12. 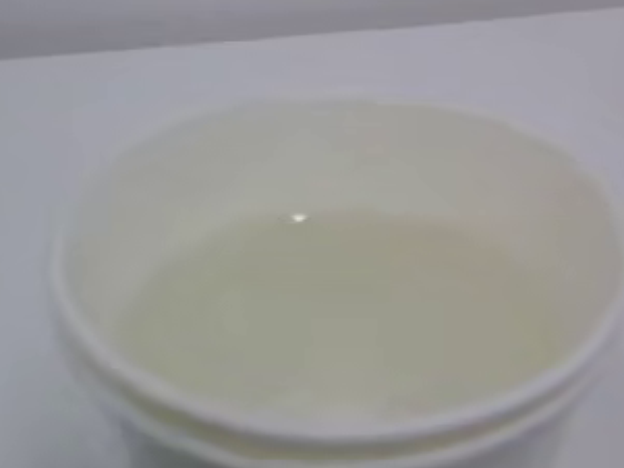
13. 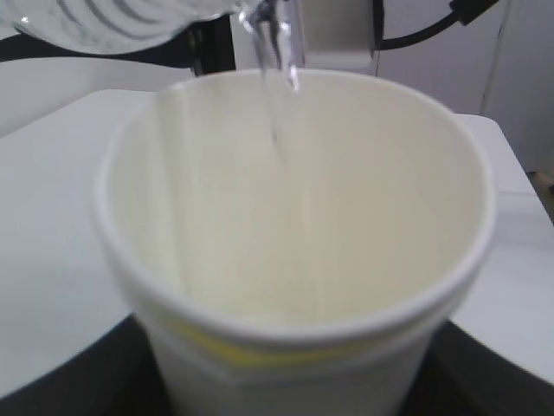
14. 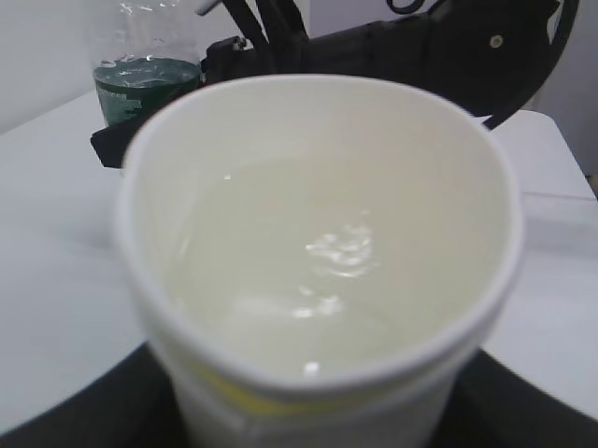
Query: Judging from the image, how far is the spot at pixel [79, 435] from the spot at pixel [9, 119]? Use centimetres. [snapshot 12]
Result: 14.6 centimetres
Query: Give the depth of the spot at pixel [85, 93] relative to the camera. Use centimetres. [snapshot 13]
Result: 63.8 centimetres
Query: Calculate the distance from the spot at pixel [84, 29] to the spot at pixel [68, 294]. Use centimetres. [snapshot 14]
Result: 44.1 centimetres
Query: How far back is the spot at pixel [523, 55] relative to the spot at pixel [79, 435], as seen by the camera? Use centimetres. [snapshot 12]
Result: 16.1 centimetres
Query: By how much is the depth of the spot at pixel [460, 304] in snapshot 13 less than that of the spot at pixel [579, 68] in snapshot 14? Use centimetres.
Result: 93.0 centimetres
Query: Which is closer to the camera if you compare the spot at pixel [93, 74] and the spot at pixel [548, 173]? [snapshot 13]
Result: the spot at pixel [93, 74]
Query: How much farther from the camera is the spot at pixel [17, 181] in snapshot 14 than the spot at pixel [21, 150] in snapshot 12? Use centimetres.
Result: 8.1 centimetres
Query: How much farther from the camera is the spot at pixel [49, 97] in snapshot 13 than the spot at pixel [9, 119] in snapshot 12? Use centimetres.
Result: 24.9 centimetres
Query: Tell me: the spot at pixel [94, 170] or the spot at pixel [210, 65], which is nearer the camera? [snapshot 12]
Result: the spot at pixel [94, 170]
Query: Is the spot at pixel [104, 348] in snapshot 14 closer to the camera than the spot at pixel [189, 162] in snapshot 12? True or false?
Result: true
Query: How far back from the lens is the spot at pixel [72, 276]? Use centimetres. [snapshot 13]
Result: 29.0 centimetres
